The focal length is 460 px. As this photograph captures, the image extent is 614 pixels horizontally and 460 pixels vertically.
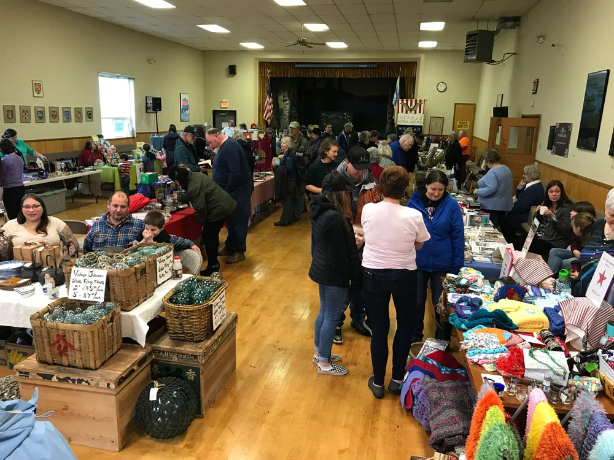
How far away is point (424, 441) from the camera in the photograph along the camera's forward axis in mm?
2703

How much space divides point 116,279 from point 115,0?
7.83m

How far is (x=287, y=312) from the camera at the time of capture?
14.6ft

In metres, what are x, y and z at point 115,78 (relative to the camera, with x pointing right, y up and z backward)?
(-4.78, 3.77, -11.43)

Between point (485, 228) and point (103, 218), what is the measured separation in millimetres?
3842

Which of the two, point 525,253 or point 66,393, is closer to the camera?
point 66,393

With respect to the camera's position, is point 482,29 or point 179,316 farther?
point 482,29

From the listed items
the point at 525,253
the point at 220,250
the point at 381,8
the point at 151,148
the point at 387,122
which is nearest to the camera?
the point at 525,253

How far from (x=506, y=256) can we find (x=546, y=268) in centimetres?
27

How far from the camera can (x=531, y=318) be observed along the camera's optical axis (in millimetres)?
2494

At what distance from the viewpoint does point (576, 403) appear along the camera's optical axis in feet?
5.67

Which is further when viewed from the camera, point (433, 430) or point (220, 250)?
point (220, 250)

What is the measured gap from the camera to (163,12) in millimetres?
9438

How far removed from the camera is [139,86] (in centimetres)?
1214

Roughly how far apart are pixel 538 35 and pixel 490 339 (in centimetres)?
688

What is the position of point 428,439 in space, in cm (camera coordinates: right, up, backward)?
(72, -124, -272)

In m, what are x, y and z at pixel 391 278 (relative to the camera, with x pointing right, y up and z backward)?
(0.51, -0.29, -2.78)

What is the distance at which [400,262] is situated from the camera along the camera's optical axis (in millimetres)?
2766

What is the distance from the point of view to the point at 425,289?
3.48 meters

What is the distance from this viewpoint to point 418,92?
14492 millimetres

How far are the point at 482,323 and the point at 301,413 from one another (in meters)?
1.28

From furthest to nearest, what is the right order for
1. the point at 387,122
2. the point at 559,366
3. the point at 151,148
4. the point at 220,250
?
the point at 387,122 → the point at 151,148 → the point at 220,250 → the point at 559,366

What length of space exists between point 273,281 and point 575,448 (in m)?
3.88
